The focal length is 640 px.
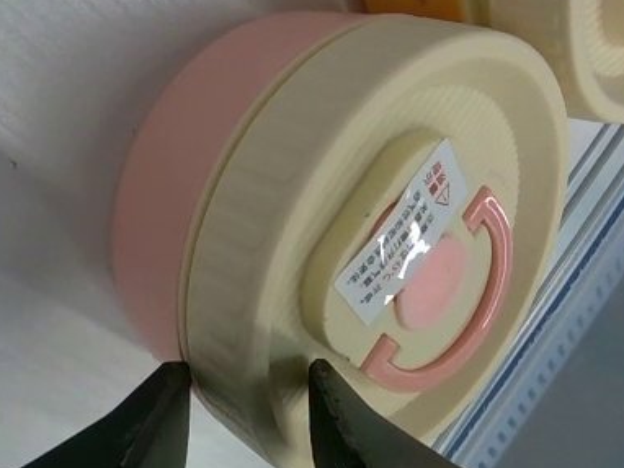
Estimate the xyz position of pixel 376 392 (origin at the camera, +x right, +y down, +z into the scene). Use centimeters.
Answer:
(1.6, 4.0, 16.2)

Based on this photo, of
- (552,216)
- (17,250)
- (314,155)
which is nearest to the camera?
(314,155)

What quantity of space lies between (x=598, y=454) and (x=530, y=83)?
1.695 ft

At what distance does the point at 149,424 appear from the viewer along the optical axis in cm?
9.7

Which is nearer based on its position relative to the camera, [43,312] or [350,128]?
[350,128]

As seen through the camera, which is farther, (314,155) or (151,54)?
(151,54)

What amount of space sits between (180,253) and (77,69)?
0.163ft

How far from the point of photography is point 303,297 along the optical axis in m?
0.133

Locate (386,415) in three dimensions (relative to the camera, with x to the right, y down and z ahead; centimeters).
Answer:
(2.0, 4.9, 17.1)

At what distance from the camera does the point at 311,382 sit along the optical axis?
12.8 cm

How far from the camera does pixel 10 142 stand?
0.139 m

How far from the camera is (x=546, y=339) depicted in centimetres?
39.2

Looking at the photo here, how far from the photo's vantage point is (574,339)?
16.72 inches

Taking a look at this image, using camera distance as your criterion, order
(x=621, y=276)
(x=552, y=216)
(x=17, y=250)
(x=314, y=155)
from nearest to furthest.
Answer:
(x=314, y=155), (x=17, y=250), (x=552, y=216), (x=621, y=276)

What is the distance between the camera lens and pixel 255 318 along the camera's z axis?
0.403 feet

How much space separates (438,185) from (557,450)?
0.419 meters

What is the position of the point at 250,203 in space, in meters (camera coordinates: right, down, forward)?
(-0.012, -0.006, 0.125)

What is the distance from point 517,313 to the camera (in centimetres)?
20.2

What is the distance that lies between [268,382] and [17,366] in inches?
2.84

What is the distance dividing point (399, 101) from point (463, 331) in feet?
0.246

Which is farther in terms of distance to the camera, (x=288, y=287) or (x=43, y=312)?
(x=43, y=312)

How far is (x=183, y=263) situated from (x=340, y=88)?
47mm

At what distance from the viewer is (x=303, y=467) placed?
0.489 ft
